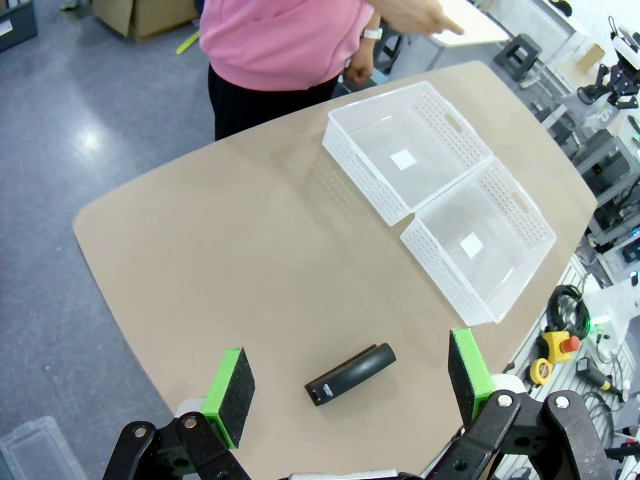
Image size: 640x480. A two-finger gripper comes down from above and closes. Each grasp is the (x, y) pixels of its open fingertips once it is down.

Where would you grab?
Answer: [[338, 358], [356, 390]]

